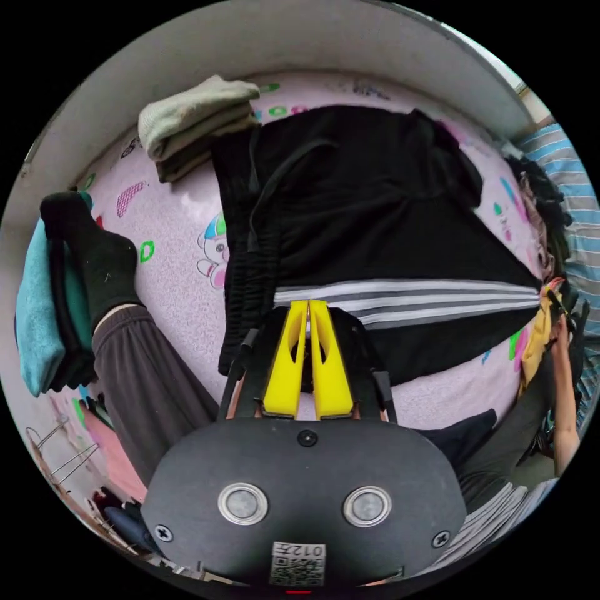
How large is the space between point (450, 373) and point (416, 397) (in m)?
0.09

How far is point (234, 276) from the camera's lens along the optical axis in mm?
198

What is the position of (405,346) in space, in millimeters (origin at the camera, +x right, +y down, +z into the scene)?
(153, 61, 230)

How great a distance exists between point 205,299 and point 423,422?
0.43 m

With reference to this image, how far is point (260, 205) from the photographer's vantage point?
205 mm

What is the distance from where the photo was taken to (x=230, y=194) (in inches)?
8.22

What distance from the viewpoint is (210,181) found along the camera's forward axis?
0.749 ft

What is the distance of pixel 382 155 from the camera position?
23.1cm

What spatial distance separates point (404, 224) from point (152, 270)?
412 millimetres

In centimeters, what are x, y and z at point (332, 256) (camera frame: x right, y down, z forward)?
(3.9, -6.3, 21.9)

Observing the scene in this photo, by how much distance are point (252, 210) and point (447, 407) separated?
1.578 ft

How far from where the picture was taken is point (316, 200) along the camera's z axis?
0.731 ft

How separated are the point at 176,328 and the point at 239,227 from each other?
0.17m

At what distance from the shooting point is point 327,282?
0.22 meters

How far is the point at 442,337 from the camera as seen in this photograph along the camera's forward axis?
9.19 inches

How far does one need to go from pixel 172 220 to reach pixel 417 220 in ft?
1.33

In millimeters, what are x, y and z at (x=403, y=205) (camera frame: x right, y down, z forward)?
(163, -162, 231)

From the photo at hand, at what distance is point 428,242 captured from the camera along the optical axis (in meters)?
0.23
